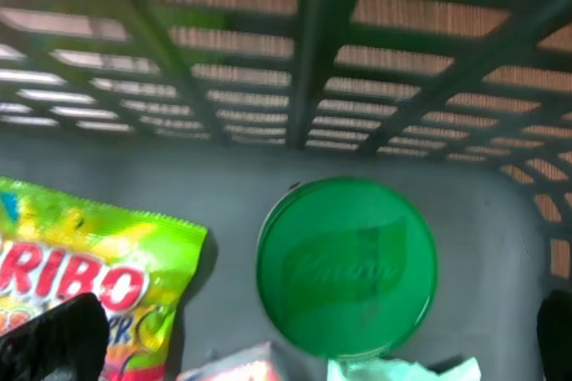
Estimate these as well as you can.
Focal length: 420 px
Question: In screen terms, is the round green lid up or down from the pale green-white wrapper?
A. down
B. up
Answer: B

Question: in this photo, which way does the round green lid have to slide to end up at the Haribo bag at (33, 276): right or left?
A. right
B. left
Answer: B

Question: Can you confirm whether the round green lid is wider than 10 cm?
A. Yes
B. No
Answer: B

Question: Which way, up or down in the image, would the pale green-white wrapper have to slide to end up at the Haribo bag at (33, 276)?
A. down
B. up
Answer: B

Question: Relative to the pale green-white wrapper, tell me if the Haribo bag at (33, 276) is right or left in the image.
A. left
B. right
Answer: A

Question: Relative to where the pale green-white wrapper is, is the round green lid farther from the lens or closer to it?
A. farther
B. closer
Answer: B

